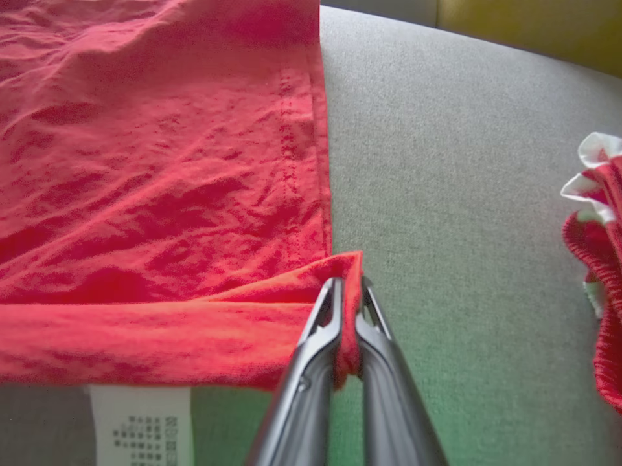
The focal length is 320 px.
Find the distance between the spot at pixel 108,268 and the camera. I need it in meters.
About 0.140 meters.
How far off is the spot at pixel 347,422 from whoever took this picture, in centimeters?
Maybe 12.3 centimeters.
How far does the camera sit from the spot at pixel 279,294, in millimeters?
It's roughly 125 millimeters from the lens.
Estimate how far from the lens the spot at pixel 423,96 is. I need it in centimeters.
I'd estimate 23.6 centimeters.
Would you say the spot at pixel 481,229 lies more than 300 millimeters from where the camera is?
nope
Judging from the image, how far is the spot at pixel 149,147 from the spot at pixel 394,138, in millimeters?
~145 millimeters
